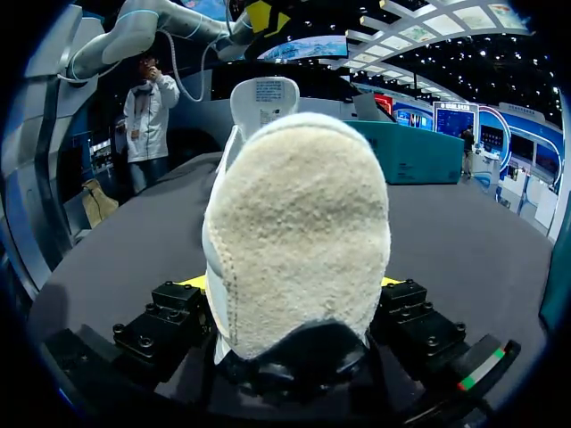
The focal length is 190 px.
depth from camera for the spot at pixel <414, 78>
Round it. 152 in
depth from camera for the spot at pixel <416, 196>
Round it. 13 in
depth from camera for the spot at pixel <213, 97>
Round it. 85 in
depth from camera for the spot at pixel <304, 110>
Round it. 93 in
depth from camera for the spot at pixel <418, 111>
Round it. 158 in
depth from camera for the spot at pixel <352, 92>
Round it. 93 in
